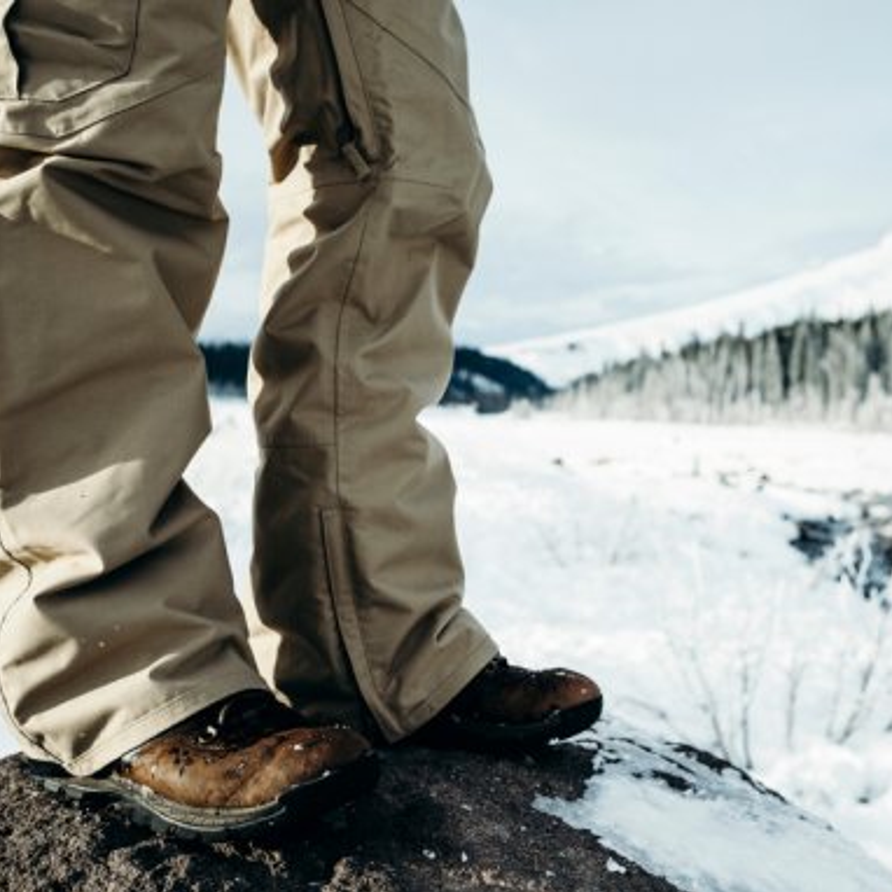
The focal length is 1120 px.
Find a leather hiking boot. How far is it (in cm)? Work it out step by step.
Location: (230, 771)
Opposite edges: (45, 785), (374, 757)
Size in the image = √((374 − 45)² + (785 − 757)²) = 330 px
Physical size ≈ 25.3 cm
Depth = focal length × physical size ÷ size in the image = 1120 × 25.3 ÷ 330 = 85.9 cm
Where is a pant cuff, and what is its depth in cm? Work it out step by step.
Location: (164, 718)
Opposite edges: (66, 769), (255, 671)
Size in the image = √((255 − 66)² + (769 − 671)²) = 213 px
Physical size ≈ 16.8 cm
Depth = focal length × physical size ÷ size in the image = 1120 × 16.8 ÷ 213 = 88.3 cm
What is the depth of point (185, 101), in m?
0.91
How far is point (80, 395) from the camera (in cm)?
88.6
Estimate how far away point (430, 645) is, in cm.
109.2
